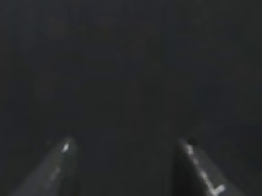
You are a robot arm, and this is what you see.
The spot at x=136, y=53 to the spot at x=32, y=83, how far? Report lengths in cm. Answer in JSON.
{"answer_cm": 8.5}

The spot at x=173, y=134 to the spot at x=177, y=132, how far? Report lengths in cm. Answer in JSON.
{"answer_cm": 0.3}

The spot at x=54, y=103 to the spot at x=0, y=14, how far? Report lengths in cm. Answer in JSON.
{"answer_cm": 10.3}

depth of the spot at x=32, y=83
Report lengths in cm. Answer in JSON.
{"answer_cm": 34.3}

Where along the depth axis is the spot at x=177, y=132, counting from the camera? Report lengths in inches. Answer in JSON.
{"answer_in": 12.9}

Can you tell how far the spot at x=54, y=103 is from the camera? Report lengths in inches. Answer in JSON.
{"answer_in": 13.2}

